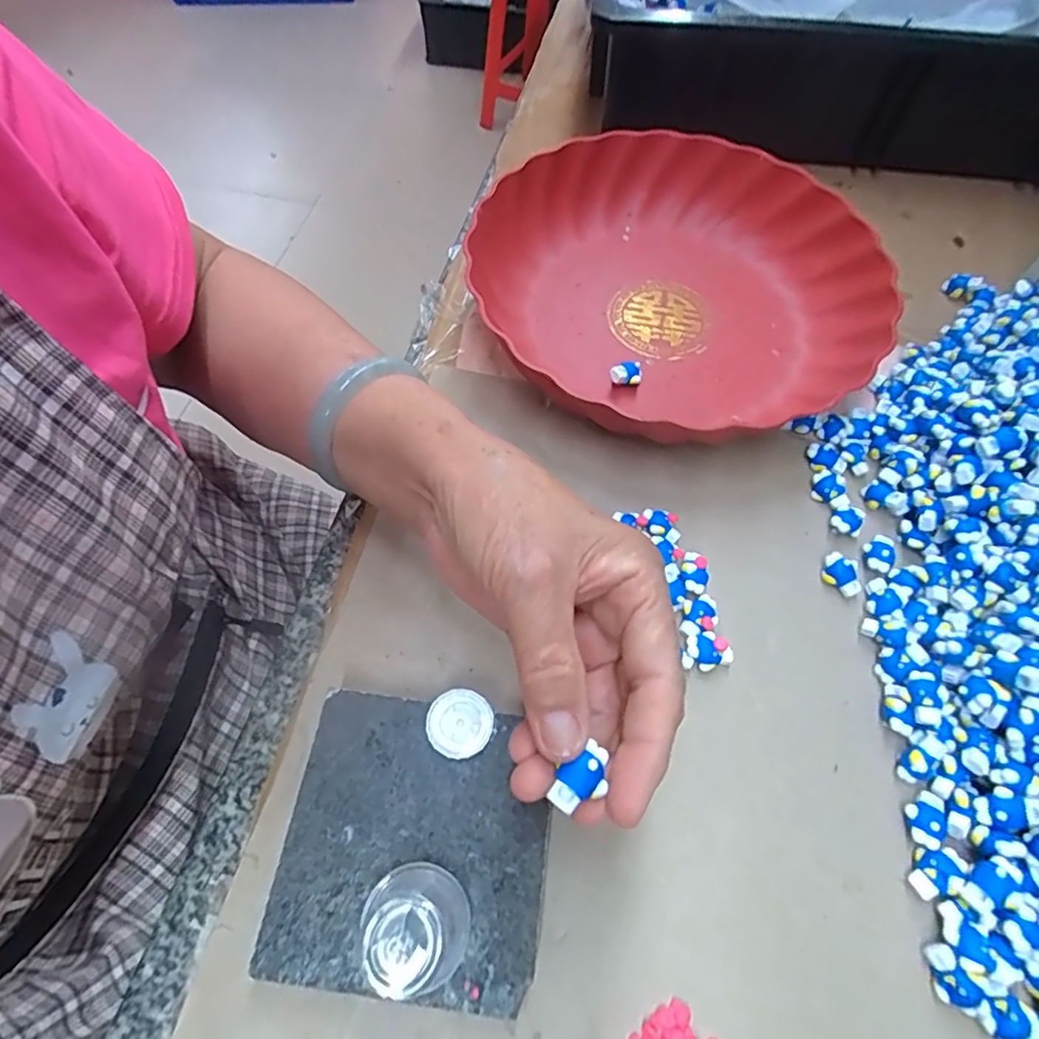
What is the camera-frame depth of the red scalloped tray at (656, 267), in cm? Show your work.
Edge pixels: (465, 283), (896, 283)
True size across the line of sight ~ 26.8 cm
Size in pixels = 896 - 465 = 431 px
Focal length ~ 580 px
Depth = focal length * true size / size in pixels = 580 * 26.8 / 431 = 36.1 cm
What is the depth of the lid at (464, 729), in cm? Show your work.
Edge pixels: (459, 688), (459, 760)
True size across the line of sight ~ 3.0 cm
Size in pixels = 760 - 688 = 72 px
Depth = focal length * true size / size in pixels = 580 * 3.0 / 72 = 24.2 cm
